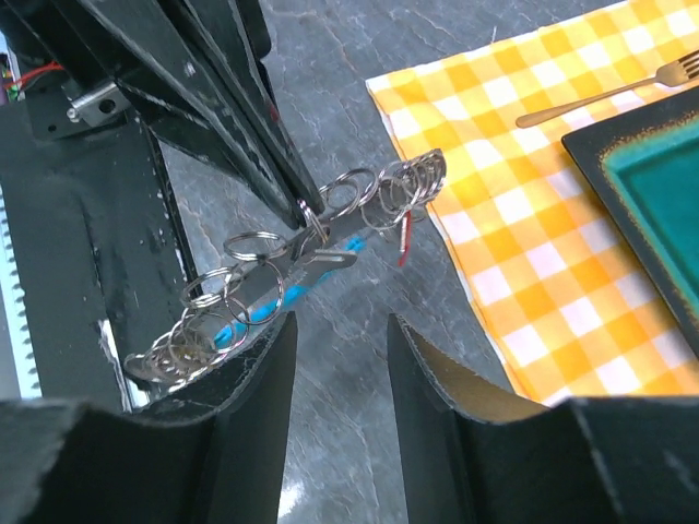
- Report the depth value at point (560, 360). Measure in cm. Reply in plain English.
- The distance from the camera to point (560, 360) is 31 centimetres.
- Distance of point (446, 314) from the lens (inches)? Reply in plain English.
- Measured from the camera, point (446, 314) is 13 inches away.
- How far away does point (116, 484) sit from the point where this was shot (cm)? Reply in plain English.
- The depth of point (116, 484) is 4 centimetres.
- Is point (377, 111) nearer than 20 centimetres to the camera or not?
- no
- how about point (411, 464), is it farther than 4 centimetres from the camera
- yes
